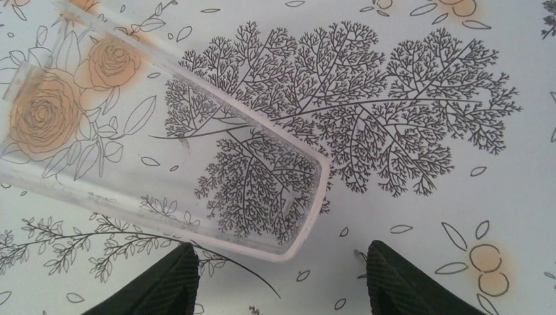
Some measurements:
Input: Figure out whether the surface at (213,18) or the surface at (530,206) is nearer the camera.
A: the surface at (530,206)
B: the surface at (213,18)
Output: A
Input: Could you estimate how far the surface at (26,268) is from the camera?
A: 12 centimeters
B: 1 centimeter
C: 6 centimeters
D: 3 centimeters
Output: A
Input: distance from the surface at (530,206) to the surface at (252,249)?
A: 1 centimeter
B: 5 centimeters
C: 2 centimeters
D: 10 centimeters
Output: D
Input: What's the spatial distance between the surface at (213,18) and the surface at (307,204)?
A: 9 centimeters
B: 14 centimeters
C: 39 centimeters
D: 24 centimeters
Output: A
